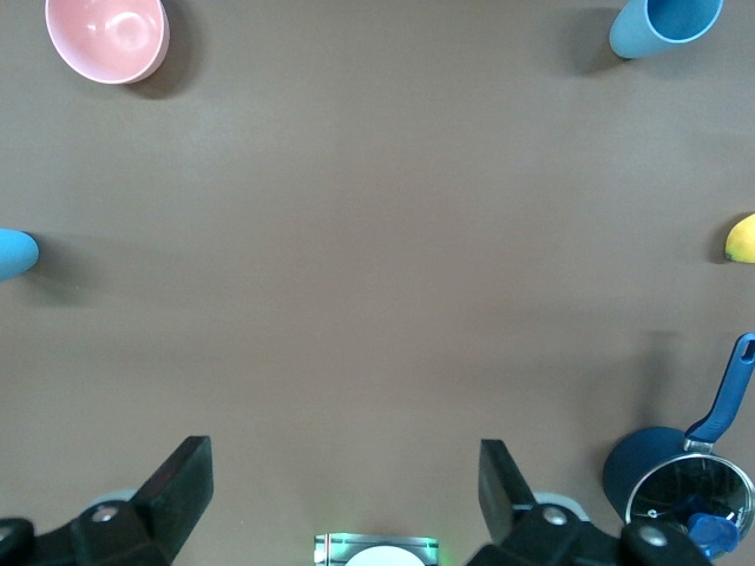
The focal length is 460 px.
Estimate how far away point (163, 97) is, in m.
0.58
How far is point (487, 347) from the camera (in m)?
0.65
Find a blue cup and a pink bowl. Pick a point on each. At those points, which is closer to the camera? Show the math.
Blue cup: at (638, 40), depth ≈ 49.9 cm
Pink bowl: at (111, 41), depth ≈ 55.6 cm
Compare the depths: 49.9 < 55.6
Closer: blue cup
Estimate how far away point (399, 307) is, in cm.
63.9
